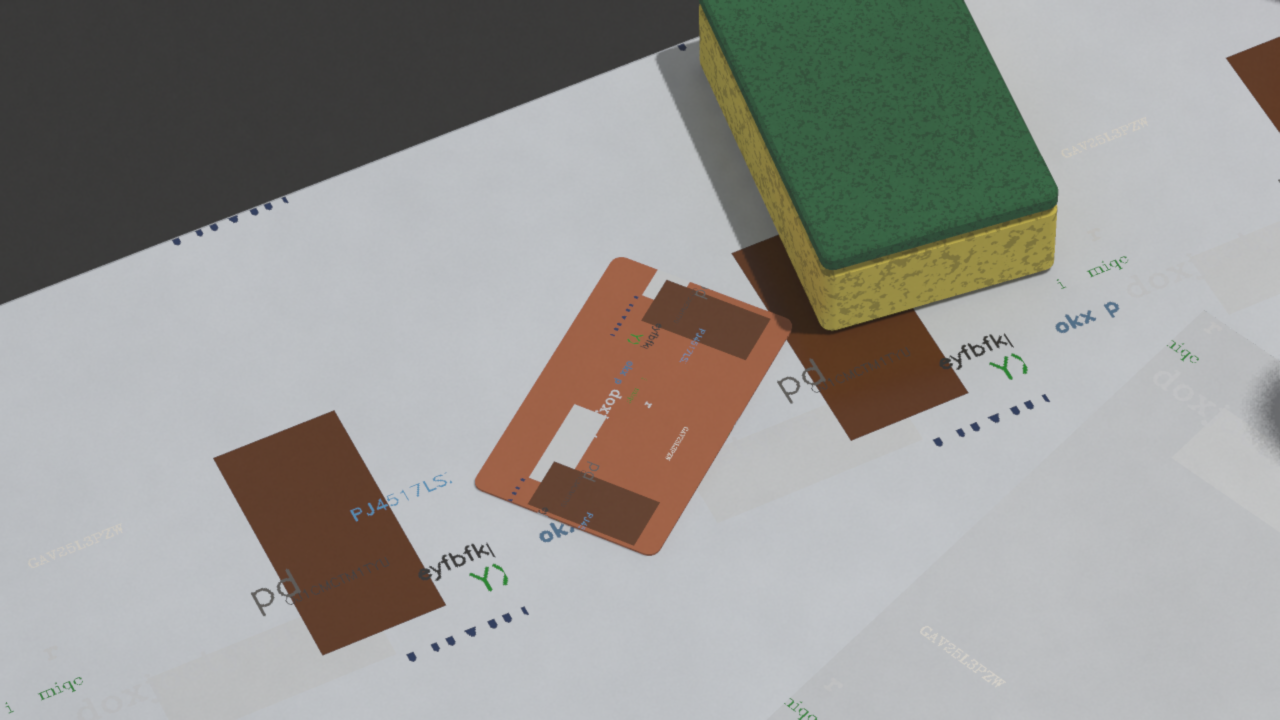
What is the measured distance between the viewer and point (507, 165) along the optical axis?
164.8cm

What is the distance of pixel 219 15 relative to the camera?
99.45 inches

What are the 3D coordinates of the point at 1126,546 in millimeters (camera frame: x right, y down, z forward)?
(127, 49, 1567)

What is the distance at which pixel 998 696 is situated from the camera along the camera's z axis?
1539mm

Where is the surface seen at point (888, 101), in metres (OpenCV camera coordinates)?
(0.067, -0.069, 1.617)

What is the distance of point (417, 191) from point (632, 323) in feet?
0.247

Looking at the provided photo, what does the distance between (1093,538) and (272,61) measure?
995 mm

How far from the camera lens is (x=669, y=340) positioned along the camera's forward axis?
1.610m

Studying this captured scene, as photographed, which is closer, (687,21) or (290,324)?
(290,324)

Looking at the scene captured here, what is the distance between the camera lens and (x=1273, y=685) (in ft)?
5.052

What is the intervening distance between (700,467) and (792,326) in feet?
0.175

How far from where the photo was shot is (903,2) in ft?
5.374

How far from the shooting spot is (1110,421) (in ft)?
5.222

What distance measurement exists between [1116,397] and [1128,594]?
64 millimetres

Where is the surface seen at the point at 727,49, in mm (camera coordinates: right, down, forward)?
(24, -84, 1630)

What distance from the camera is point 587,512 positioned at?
157.6 cm

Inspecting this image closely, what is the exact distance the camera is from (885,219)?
5.224ft

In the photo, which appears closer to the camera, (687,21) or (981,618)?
(981,618)

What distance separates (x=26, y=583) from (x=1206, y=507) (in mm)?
309

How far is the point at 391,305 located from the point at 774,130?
0.113 metres
